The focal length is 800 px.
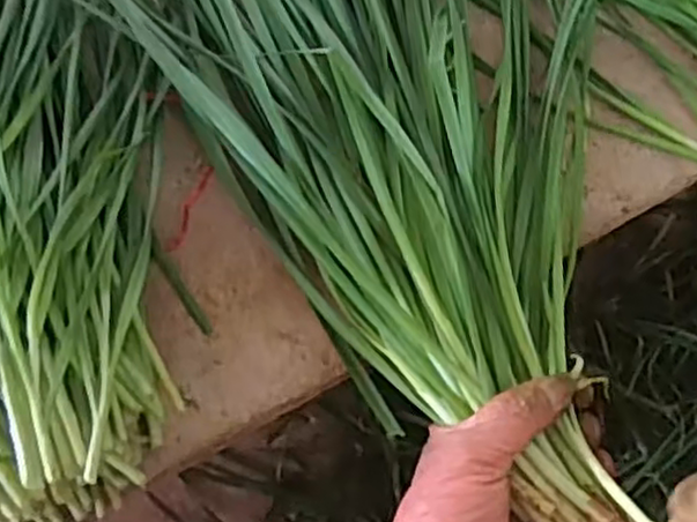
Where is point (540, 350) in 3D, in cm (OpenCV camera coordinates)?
(8.6, 4.0, 35.2)

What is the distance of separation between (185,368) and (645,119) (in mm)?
270

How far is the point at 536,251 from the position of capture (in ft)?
1.216

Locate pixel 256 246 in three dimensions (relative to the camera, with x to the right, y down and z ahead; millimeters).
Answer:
(-47, -8, 423)

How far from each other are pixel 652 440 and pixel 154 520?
43.4 centimetres

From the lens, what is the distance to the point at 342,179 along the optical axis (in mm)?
385

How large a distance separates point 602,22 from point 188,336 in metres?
0.283

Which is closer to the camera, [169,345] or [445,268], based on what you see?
[445,268]

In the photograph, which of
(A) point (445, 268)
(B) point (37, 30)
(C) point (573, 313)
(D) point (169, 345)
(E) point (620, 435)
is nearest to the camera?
(A) point (445, 268)

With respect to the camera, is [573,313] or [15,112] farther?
[573,313]

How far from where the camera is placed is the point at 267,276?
0.417 meters

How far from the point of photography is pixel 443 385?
34.2cm

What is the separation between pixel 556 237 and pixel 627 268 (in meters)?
0.418

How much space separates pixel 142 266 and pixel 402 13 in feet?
0.641

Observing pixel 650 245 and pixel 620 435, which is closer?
pixel 620 435

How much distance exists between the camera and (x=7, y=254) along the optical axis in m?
0.359

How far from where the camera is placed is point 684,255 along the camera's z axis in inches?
29.25

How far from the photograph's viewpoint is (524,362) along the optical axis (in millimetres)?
344

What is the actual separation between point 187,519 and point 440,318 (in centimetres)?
48.4

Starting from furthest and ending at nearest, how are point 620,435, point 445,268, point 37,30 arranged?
point 620,435 > point 37,30 > point 445,268

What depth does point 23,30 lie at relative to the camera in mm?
450

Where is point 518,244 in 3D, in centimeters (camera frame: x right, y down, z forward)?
(8.1, -0.8, 37.6)

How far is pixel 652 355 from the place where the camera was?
2.224 feet
